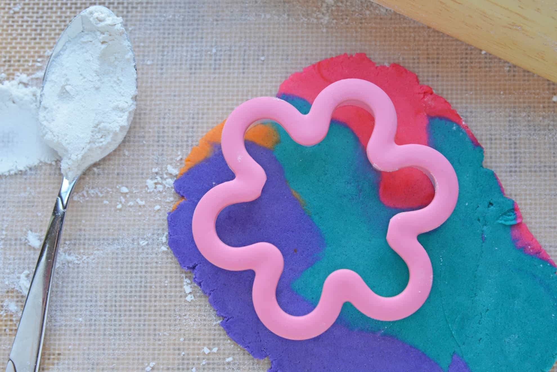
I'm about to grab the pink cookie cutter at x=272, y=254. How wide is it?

90 mm

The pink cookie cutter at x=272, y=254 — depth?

210 mm

